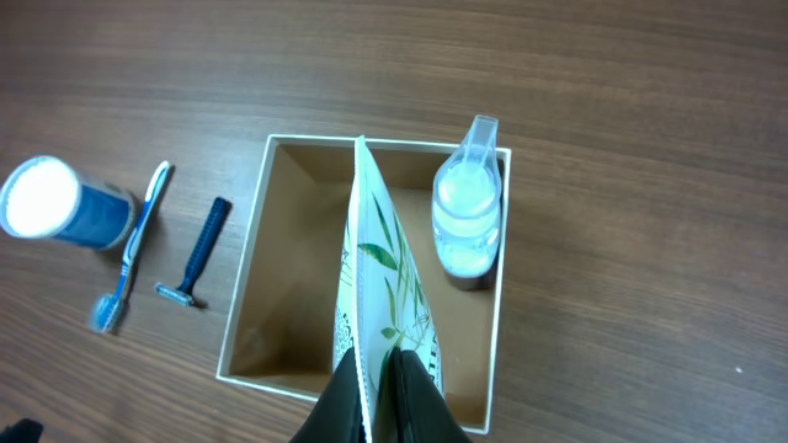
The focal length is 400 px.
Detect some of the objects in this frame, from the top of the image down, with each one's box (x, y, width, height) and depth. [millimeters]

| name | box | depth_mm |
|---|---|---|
| clear plastic bottle | [432, 116, 69, 162] | 207 |
| cardboard box | [217, 135, 294, 298] | 347 |
| blue white-lidded container | [0, 156, 137, 94] | 369 |
| blue toothbrush | [89, 161, 83, 172] | 407 |
| blue razor | [155, 197, 75, 111] | 404 |

